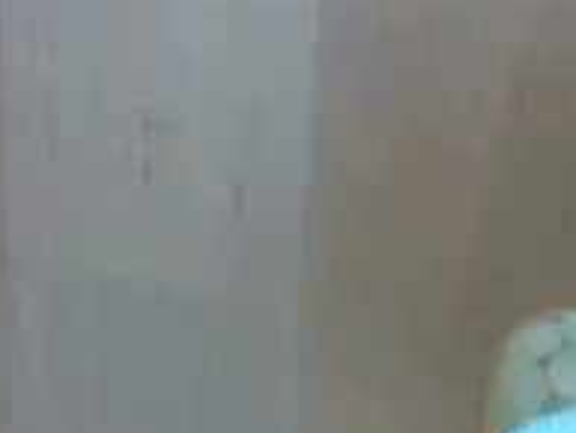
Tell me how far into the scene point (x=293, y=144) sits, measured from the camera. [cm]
About 15.1 cm.
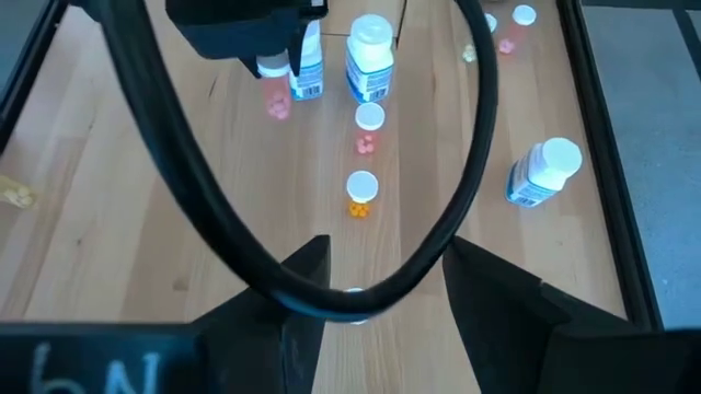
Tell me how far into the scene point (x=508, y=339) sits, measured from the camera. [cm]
About 7.1 cm.
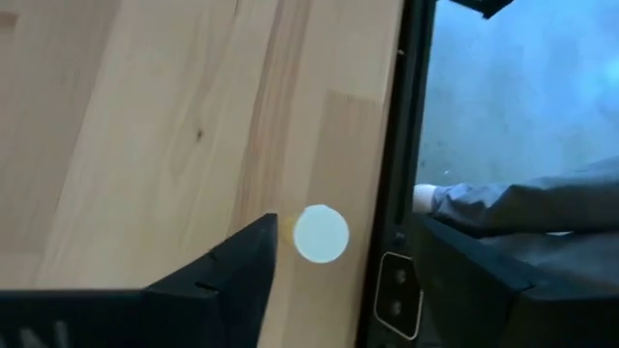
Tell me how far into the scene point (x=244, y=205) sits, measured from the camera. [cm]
About 20.4 cm.
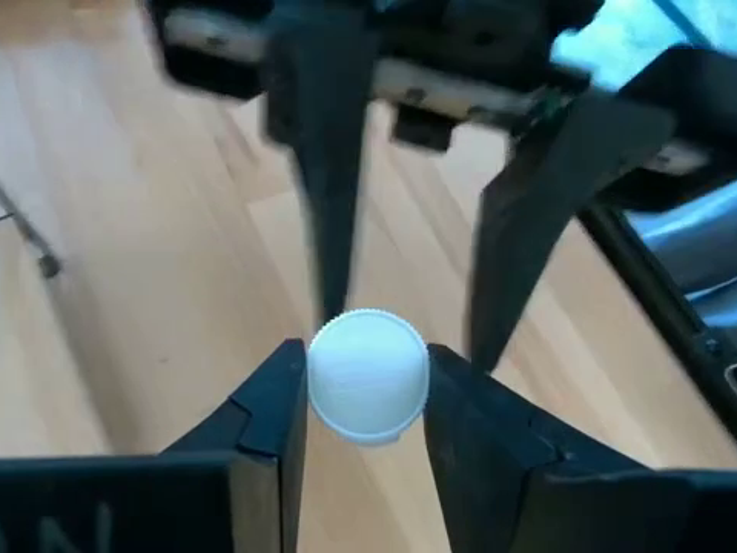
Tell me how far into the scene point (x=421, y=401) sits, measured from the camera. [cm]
About 10.2 cm.
